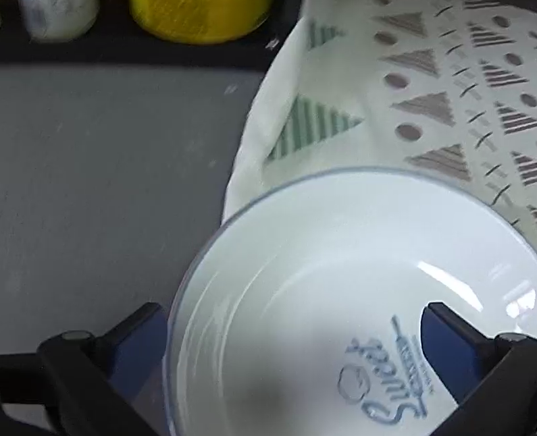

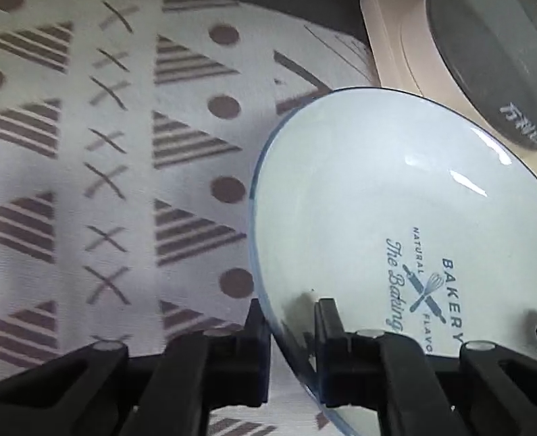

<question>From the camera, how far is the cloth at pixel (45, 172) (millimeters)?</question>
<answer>around 194 millimetres</answer>
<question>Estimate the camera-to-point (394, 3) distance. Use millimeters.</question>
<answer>around 320 millimetres</answer>
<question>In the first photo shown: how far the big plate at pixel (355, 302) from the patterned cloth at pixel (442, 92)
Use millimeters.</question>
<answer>around 177 millimetres</answer>
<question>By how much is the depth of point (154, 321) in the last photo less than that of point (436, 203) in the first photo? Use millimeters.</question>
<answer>49 millimetres</answer>
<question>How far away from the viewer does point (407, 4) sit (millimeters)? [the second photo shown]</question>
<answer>around 328 millimetres</answer>
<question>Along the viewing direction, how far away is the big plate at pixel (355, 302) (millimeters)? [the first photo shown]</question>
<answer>around 246 millimetres</answer>
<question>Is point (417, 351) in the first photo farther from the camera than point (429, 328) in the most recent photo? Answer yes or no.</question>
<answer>yes</answer>
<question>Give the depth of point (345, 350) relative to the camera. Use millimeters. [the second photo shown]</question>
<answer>around 110 millimetres</answer>
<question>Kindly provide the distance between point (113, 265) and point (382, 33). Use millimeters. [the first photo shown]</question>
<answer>around 255 millimetres</answer>
